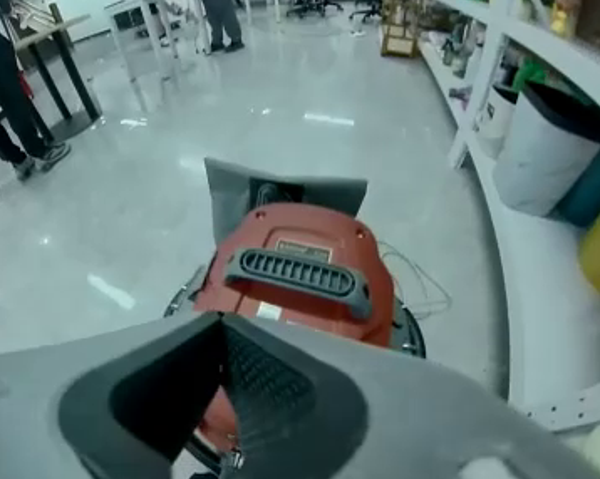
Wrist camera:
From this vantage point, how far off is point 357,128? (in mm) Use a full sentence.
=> Measured from the camera, point 357,128 is 1188mm away.
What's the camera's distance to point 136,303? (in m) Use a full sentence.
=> Looking through the camera, point 136,303 is about 0.652m away.
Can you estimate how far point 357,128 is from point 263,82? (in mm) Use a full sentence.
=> Measured in 3D, the distance from point 263,82 to point 357,128 is 844mm.
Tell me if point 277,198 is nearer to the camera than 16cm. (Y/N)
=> N
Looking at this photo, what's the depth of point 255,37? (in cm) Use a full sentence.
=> Measured from the camera, point 255,37 is 245.1cm away.
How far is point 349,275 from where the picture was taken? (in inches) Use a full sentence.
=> Seen from the camera, point 349,275 lies at a depth of 9.1in.
